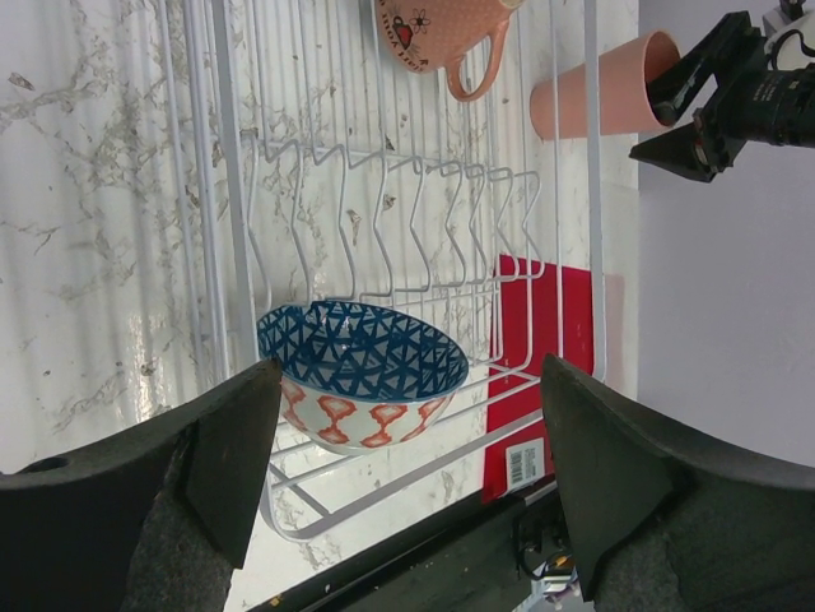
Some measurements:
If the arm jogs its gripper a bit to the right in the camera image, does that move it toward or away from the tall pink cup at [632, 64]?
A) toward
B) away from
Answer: A) toward
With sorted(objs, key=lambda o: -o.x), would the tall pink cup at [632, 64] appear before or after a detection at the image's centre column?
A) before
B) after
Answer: A) before
